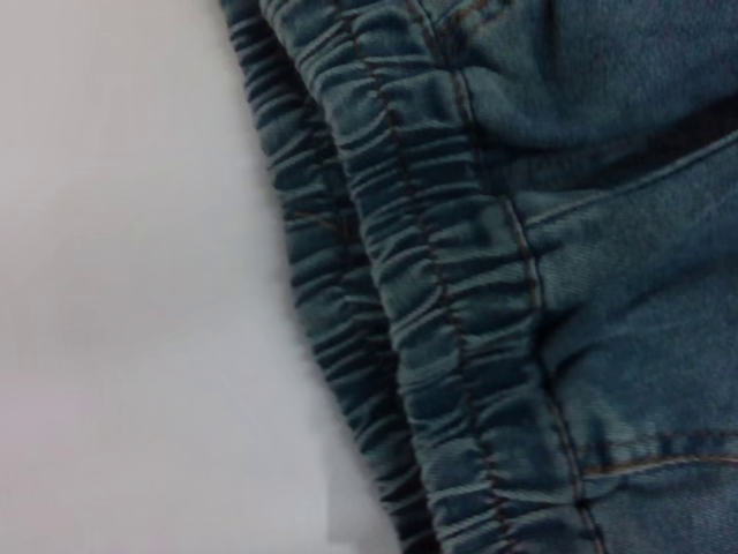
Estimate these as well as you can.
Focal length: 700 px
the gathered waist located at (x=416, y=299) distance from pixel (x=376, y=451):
4.9 cm
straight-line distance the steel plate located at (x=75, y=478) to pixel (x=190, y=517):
not found
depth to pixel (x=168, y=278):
23.2 cm
